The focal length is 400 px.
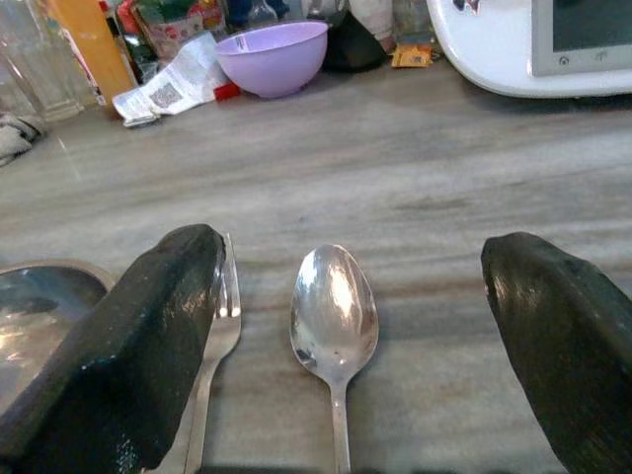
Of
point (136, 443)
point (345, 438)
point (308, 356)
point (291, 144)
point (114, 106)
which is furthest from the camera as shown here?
point (114, 106)

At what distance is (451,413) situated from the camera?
14.6 centimetres

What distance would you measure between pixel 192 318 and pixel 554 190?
23.7cm

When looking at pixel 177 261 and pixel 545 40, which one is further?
pixel 545 40

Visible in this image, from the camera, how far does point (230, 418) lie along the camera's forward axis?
15.8 cm

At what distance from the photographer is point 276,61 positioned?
43.4 cm

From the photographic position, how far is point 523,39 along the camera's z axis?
1.033 ft

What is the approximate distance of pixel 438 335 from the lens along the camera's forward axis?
17.3cm

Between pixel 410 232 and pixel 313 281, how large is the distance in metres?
0.077

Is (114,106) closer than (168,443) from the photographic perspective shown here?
No

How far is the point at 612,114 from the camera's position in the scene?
0.307 metres

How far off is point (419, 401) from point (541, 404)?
0.262ft

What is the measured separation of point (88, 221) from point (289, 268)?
0.185 meters

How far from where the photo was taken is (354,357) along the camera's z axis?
0.163 metres

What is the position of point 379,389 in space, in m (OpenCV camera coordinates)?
(0.025, 0.061, 0.158)

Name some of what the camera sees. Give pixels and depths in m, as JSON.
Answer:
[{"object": "spoon", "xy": [335, 314], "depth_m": 0.172}]

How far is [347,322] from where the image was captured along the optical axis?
6.70 inches

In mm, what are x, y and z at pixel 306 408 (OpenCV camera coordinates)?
(-4, 68, 156)
